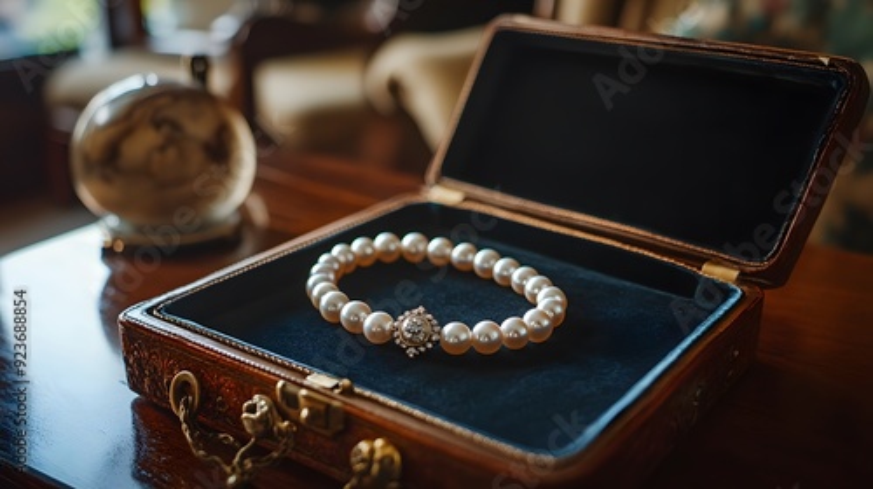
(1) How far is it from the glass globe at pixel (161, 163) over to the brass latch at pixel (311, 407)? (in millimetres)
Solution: Roughly 163 millimeters in a straight line.
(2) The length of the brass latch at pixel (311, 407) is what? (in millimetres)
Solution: I'd say 21 millimeters.
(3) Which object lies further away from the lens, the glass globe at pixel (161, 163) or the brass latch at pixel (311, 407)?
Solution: The glass globe is the farther one.
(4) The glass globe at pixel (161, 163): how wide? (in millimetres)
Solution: Close to 68 millimeters.
